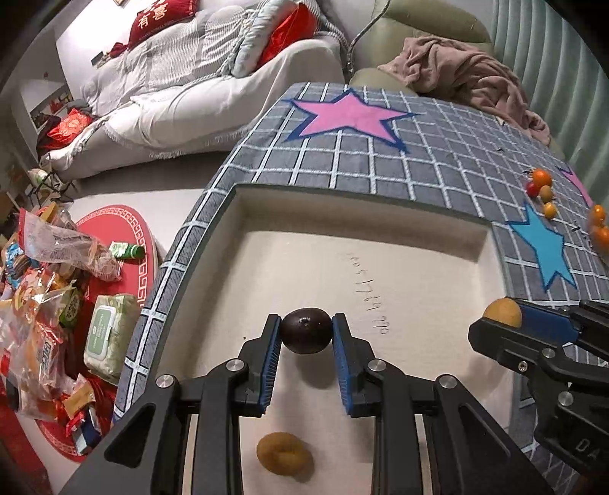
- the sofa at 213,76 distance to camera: 86 cm.
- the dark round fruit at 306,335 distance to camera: 11 cm.
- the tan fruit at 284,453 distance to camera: 8 cm.
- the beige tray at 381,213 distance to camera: 16 cm.
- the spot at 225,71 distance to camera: 77 cm.
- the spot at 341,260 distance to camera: 17 cm.
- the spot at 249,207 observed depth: 18 cm.
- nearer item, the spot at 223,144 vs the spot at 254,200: The spot at 254,200.
